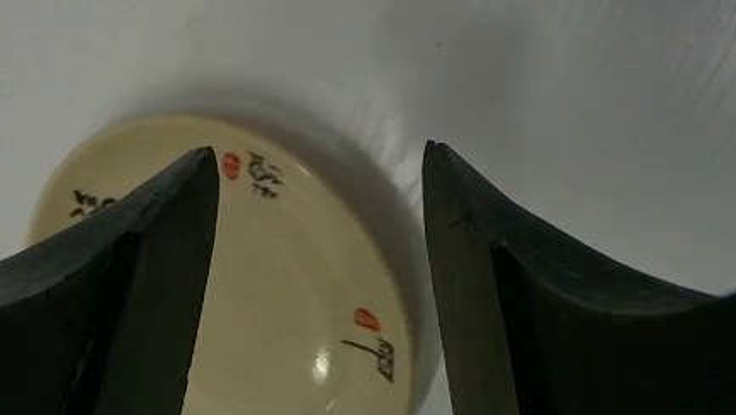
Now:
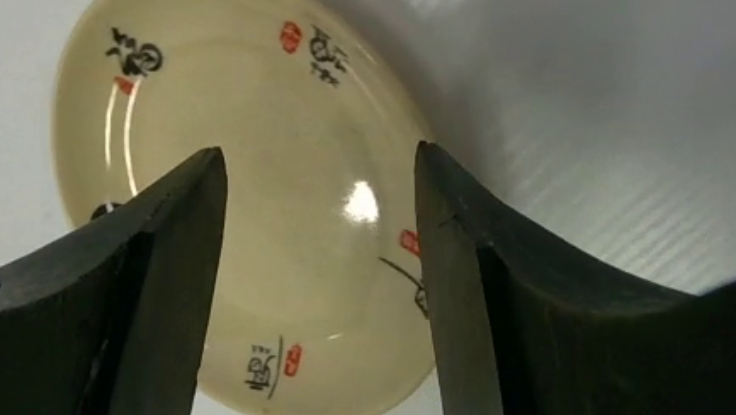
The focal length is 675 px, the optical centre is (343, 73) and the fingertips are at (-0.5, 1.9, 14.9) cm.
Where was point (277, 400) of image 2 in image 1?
out of view
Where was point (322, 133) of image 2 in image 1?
[271, 240]
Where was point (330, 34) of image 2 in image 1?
[264, 156]
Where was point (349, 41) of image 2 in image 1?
[281, 158]
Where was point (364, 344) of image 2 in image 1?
out of view
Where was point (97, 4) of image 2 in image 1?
[58, 173]
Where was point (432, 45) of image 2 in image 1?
[353, 152]
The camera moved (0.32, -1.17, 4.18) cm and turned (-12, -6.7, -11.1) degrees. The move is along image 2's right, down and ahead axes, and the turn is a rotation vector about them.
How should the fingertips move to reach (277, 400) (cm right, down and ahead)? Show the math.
Same point in image 1: out of view, so can't triangulate
Estimated depth ≈ 22.0 cm
Right of the camera ≈ -2.2 cm
Down from the camera ≈ 10.8 cm
Offset = (right, down, depth) − fingertips = (-2.2, 10.8, 22.0) − (-0.5, 1.9, 14.9) = (-1.7, 8.9, 7.1) cm
Between the fingers? no
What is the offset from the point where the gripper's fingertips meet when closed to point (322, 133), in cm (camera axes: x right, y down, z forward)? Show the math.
Same point in image 1: (271, 240)
Lens distortion: small
Without the rotation = (271, 240) rotated by (12, 6.7, 11.1) degrees = (335, 87)
Disparity in y = 87 − 133 = -46 px
Pixels from centre = 87 − 73 = 14 px
Depth = (focal length × move down − pixels from centre × move ahead) ÷ disparity = (675 × (-1.17) − 14 × 4.18) ÷ (-46) = (-789.75 − 58.52) ÷ (-46) = -848.27 ÷ (-46) = 18.4 cm
Right of the camera = (x − centre x) × depth ÷ focal length = (322 − 343) × 18.4 ÷ 675 = -0.6 cm
Down from the camera = (y − centre y) × depth ÷ focal length = (133 − 73) × 18.4 ÷ 675 = 1.6 cm
Offset = (right, down, depth) − fingertips = (-0.6, 1.6, 18.4) − (-0.5, 1.9, 14.9) = (-0.1, -0.3, 3.5) cm
Between the fingers? no
